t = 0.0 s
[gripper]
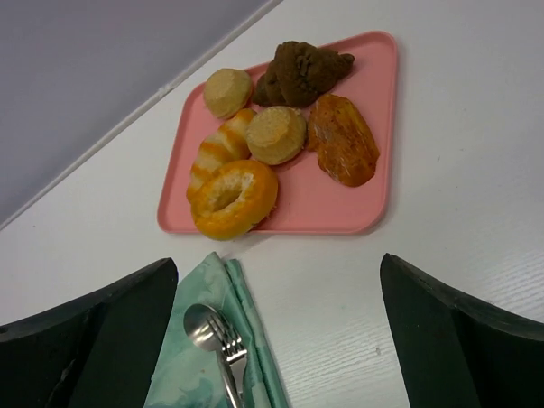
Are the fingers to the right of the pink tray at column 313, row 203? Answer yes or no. no
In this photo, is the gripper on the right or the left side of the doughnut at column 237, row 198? right
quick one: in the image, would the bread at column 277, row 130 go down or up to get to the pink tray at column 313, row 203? down
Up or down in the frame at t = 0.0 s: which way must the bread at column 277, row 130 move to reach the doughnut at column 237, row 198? down
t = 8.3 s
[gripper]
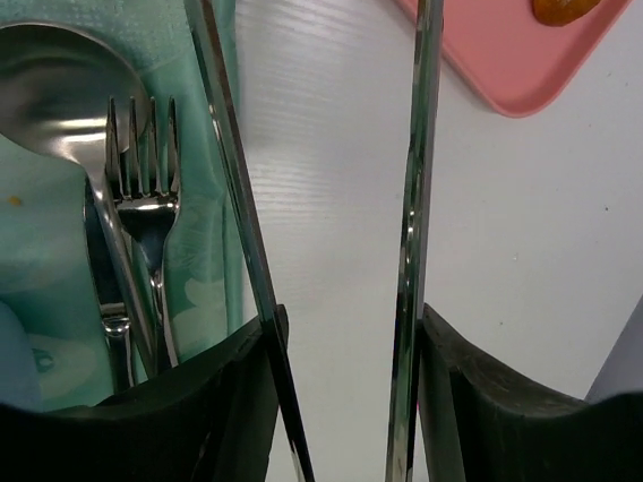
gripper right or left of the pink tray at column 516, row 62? left
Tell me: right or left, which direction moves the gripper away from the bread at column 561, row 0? left
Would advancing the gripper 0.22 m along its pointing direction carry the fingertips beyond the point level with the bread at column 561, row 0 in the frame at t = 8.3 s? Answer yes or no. yes
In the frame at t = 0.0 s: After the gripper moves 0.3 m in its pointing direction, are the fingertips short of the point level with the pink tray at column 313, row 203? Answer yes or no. no
